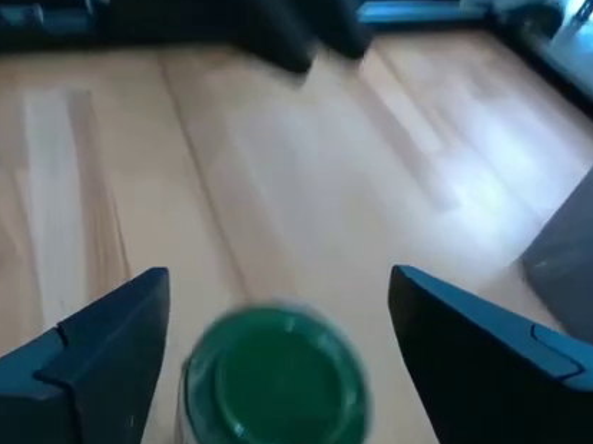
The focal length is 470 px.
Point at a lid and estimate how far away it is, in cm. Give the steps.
Position in the image: (277, 378)
Opposite edges: (182, 388), (367, 388)
Size in pixels = 367 − 182 = 185 px
Real size ≈ 4.4 cm
Distance from the camera = focal length × real size / size in pixels = 470 × 4.4 / 185 = 11.2 cm
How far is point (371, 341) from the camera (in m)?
0.238
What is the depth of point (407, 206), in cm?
30.2
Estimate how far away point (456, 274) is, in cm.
27.3
